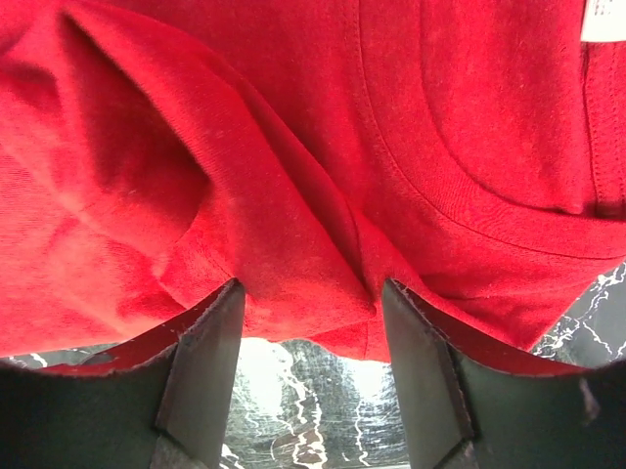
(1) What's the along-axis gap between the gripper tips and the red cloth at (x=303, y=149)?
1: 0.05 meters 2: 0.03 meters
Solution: 2
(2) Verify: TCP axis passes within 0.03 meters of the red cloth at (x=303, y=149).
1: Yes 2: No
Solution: 2
